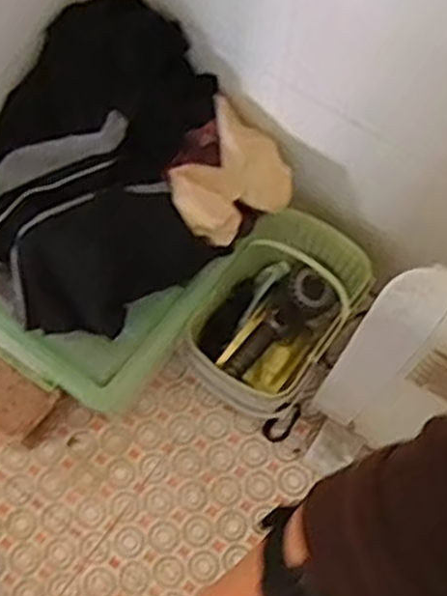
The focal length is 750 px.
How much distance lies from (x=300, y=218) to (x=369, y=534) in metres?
0.891

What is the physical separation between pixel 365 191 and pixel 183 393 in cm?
43.1

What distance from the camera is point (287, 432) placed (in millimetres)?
1242

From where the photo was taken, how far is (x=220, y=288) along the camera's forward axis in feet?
3.628

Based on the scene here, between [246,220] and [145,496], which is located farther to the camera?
[145,496]

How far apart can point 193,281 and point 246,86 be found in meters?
0.286

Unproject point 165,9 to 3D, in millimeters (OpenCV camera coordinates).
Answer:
(-79, -386, 1060)

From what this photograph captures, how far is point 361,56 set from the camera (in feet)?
3.120

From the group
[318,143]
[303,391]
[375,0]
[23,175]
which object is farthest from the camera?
[303,391]

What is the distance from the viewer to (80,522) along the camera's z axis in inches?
45.79

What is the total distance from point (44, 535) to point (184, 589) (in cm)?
23.8

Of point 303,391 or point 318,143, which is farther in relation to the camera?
point 303,391

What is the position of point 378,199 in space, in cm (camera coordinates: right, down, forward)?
(22.2, -13.9, 111.8)

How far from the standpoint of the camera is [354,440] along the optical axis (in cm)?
117.6

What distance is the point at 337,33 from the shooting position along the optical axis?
93.8 centimetres

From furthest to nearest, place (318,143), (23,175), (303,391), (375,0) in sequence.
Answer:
(303,391), (318,143), (23,175), (375,0)

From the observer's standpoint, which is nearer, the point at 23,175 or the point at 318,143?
the point at 23,175

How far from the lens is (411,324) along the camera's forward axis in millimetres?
791

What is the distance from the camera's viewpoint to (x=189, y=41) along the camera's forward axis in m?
1.088

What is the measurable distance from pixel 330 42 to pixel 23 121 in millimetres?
433

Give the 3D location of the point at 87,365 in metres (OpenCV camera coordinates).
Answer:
(-0.178, 0.088, 0.975)

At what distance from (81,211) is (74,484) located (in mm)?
470

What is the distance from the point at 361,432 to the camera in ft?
3.788
